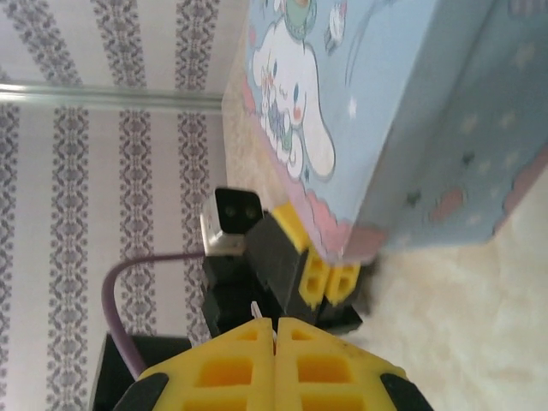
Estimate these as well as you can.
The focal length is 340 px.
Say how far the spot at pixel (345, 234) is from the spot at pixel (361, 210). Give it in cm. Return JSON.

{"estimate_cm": 1.2}

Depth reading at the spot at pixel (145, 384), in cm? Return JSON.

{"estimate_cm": 6.1}

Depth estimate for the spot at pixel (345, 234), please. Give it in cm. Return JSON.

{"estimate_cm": 11.4}

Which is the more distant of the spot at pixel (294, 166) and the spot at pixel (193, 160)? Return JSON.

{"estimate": "spot at pixel (193, 160)"}

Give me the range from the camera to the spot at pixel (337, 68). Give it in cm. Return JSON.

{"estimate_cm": 11.0}

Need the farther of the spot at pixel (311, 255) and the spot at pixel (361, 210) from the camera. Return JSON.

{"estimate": "spot at pixel (311, 255)"}

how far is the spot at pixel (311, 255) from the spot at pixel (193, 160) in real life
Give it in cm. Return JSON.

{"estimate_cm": 69.7}

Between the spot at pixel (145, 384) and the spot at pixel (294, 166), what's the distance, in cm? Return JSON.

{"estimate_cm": 11.0}

